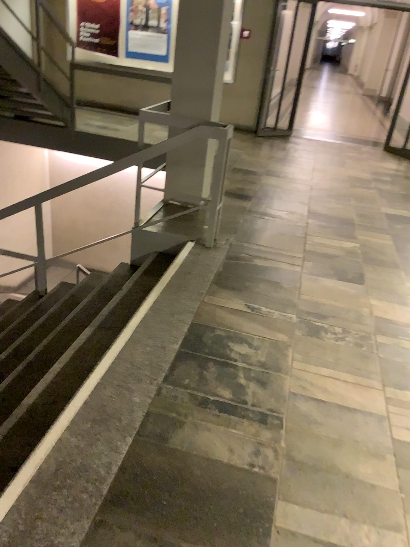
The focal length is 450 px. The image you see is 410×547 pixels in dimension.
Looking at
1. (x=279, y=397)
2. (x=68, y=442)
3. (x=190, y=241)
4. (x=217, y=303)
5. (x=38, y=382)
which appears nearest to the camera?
(x=68, y=442)

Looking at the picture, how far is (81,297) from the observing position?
11.5ft

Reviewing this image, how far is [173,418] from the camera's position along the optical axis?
1906mm

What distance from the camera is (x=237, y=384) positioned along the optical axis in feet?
7.07

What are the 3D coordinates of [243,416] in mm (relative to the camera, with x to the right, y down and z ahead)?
(171, 651, 1973)

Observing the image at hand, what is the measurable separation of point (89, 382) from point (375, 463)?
49.1 inches

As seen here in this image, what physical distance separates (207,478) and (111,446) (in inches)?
15.3

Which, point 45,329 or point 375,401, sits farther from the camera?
point 45,329

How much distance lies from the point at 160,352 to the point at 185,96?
247cm

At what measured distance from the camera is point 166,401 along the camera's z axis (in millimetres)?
1991

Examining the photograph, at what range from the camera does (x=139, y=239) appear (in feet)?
12.4

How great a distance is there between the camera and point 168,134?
134 inches

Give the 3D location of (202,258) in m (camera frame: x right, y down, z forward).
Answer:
(-0.01, -0.07, 3.32)

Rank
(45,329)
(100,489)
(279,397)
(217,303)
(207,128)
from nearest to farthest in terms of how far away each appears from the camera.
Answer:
(100,489) → (279,397) → (217,303) → (45,329) → (207,128)

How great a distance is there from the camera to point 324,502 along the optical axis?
64.3 inches

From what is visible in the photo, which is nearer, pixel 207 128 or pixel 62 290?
pixel 207 128

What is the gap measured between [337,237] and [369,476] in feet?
8.43

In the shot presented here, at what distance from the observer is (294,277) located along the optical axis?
3201mm

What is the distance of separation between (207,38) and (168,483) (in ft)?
11.1

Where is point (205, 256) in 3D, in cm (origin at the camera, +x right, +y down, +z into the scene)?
(1, -8, 336)

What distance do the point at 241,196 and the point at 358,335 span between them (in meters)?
2.45

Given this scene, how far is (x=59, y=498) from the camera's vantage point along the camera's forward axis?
1.53 m

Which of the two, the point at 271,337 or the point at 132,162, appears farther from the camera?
the point at 132,162
